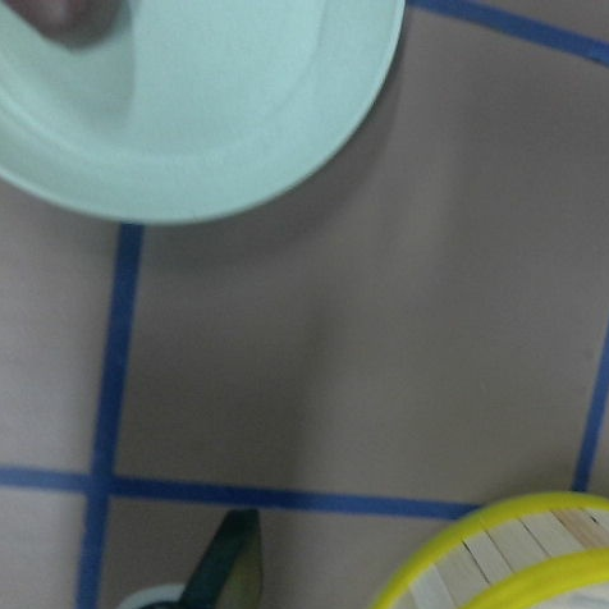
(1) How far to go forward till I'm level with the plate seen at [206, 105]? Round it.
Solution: 10 cm or so.
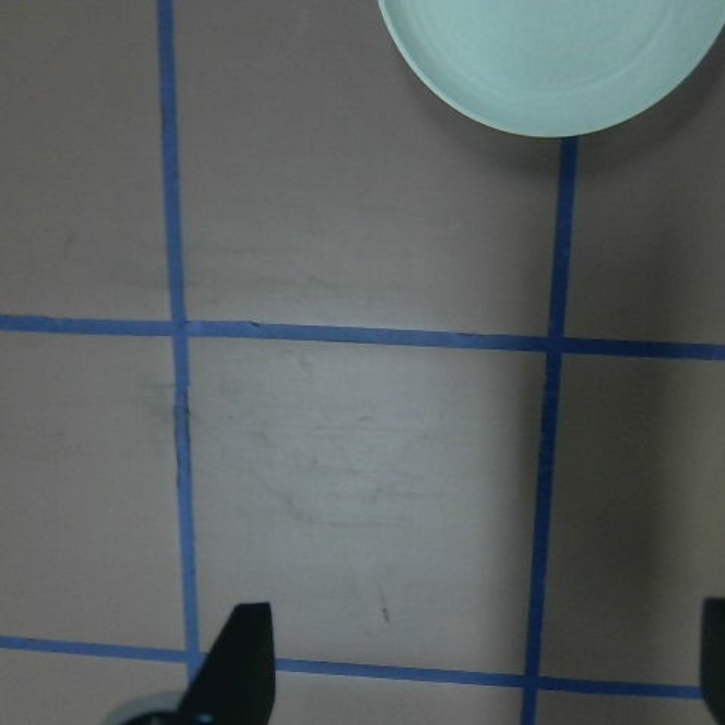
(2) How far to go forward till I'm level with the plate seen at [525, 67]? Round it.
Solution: 27 cm or so.
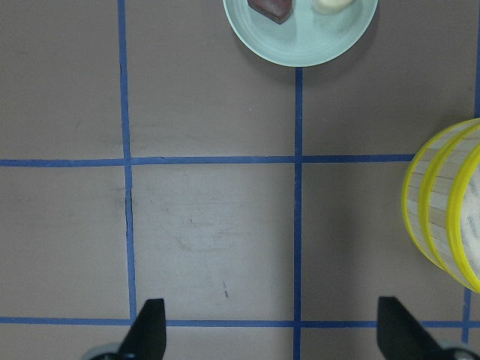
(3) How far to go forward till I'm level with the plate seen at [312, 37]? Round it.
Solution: 32 cm or so.
